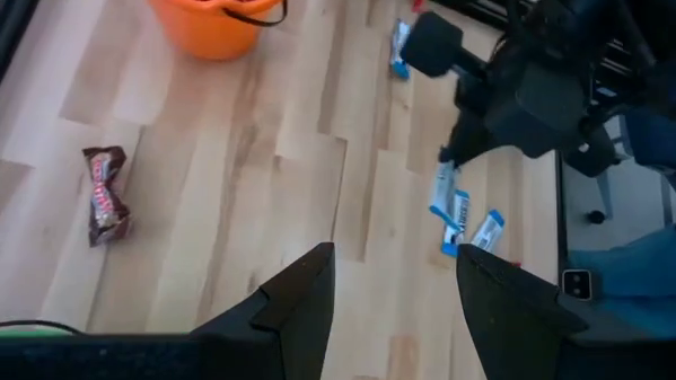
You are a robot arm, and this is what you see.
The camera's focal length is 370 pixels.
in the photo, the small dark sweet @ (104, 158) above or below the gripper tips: Above
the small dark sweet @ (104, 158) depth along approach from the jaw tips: 24.8 centimetres
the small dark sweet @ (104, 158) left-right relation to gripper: Left
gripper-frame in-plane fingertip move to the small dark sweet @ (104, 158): 26.6 centimetres to the left, 3.2 centimetres down
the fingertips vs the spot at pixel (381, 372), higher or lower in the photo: Higher
